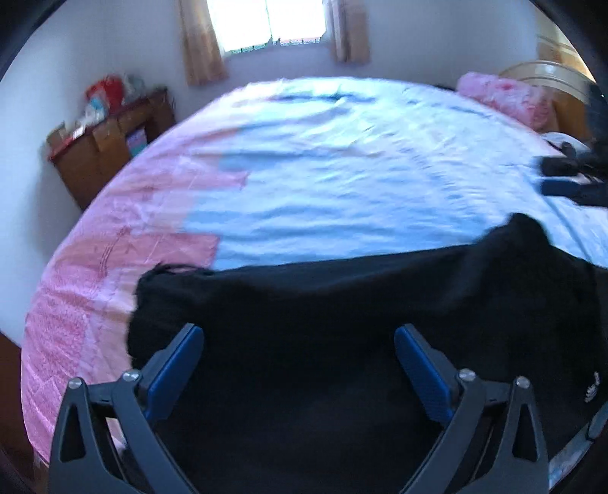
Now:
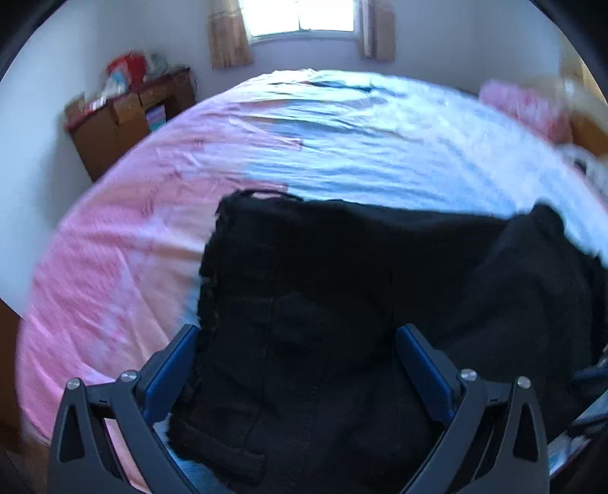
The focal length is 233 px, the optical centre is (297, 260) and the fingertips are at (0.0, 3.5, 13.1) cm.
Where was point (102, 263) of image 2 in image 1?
[71, 321]
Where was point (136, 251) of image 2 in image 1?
[95, 313]
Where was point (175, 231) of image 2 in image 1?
[123, 294]
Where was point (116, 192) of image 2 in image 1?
[79, 249]
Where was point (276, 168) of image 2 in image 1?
[213, 217]
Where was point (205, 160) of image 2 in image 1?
[152, 213]
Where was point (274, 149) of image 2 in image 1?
[217, 192]
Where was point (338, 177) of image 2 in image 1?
[274, 220]
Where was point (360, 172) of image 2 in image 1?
[299, 210]
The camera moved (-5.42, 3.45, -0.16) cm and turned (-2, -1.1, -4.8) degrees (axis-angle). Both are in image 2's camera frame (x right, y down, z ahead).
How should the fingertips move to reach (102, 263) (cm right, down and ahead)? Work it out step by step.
In image 1: (71, 321)
Lens distortion: too large to triangulate
Estimated depth: about 14.6 cm
Right of the camera: about -16.4 cm
Down from the camera: about 0.2 cm
Offset = (right, down, depth) - fingertips = (-16.4, 0.2, 14.6) - (0.0, 3.5, 13.1) = (-16.4, -3.3, 1.5) cm
Between the fingers? no
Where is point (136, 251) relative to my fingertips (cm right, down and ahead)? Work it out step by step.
In image 1: (95, 313)
Lens distortion: too large to triangulate
Estimated depth: about 15.2 cm
Right of the camera: about -12.7 cm
Down from the camera: about -0.7 cm
Offset = (right, down, depth) - fingertips = (-12.7, -0.7, 15.2) - (0.0, 3.5, 13.1) = (-12.7, -4.2, 2.1) cm
Between the fingers? no
